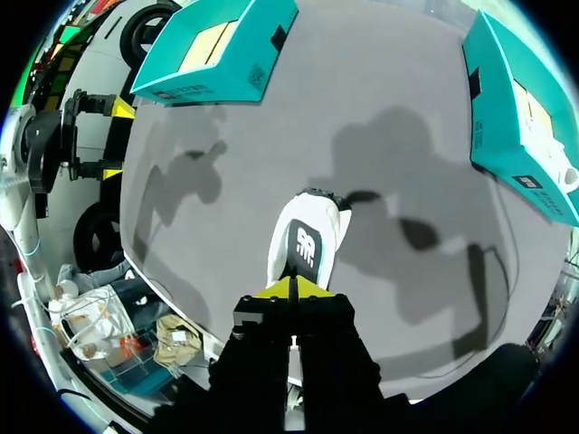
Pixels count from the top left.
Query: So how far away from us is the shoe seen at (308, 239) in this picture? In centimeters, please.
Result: About 24.2 centimeters.
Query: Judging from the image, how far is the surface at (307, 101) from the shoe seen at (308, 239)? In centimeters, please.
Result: About 23.3 centimeters.
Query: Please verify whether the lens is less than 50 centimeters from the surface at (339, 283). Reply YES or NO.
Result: YES.
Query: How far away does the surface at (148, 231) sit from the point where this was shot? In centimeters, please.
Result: About 49.2 centimeters.
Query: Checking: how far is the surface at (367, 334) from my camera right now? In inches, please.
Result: About 11.5 inches.
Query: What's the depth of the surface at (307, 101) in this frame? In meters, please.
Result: About 0.299 meters.
